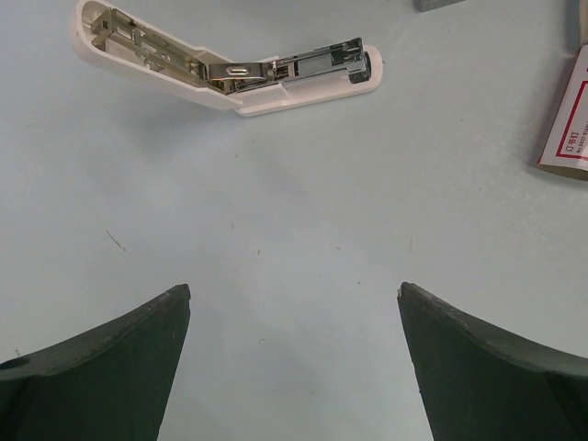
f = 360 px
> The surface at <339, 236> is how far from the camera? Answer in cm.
Close to 23.7 cm.
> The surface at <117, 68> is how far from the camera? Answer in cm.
Close to 18.1 cm.
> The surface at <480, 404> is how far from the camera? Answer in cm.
Close to 8.4 cm.
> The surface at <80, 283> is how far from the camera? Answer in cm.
Close to 29.6 cm.
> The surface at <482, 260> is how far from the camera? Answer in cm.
Close to 21.2 cm.
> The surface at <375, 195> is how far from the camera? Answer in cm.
Close to 23.2 cm.
